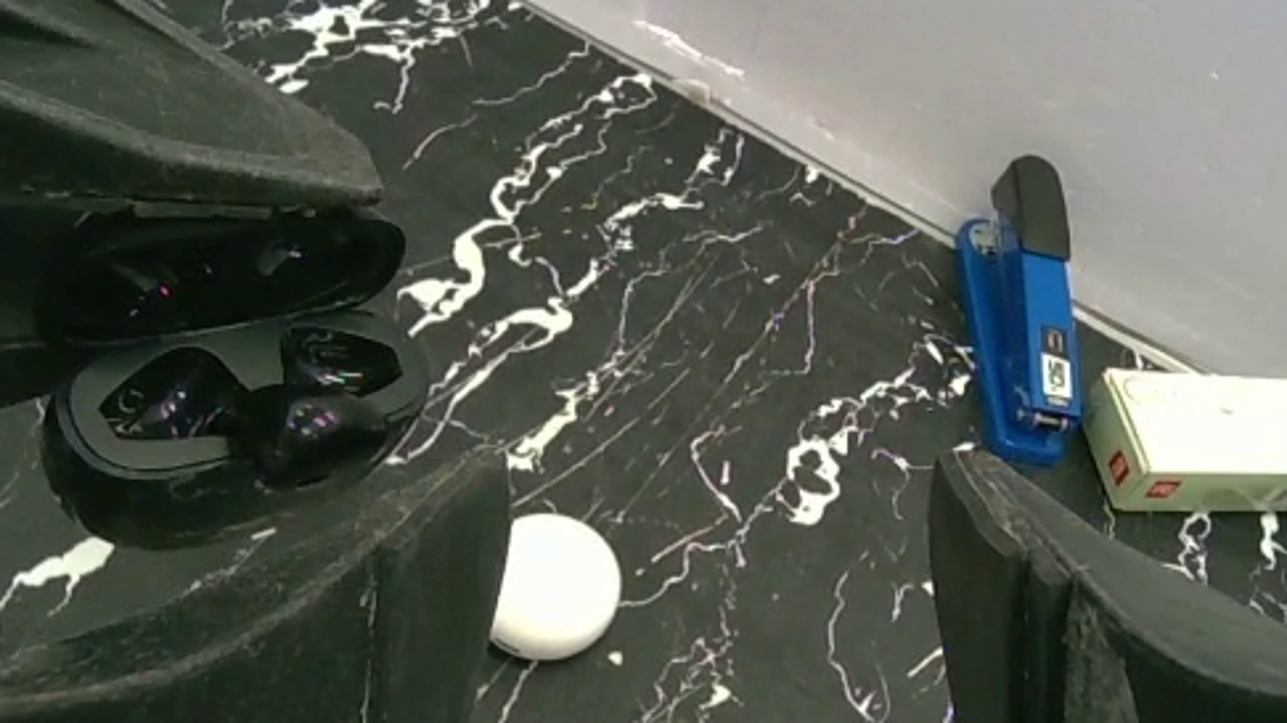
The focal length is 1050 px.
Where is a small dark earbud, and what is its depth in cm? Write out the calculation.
Position in the image: (300, 435)
Edge pixels: (234, 435), (387, 435)
Span in the image = 387 - 234 = 153 px
True span: about 1.9 cm
Distance = focal length * true span / span in the image = 1050 * 1.9 / 153 = 13.0 cm
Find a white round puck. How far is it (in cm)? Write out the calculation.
Position in the image: (557, 599)
Edge pixels: (546, 660), (574, 519)
Span in the image = sqrt((574 - 546)^2 + (660 - 519)^2) = 144 px
True span: about 4.7 cm
Distance = focal length * true span / span in the image = 1050 * 4.7 / 144 = 34.3 cm
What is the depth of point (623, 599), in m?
0.363
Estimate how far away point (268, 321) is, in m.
0.145
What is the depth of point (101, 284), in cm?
12.9
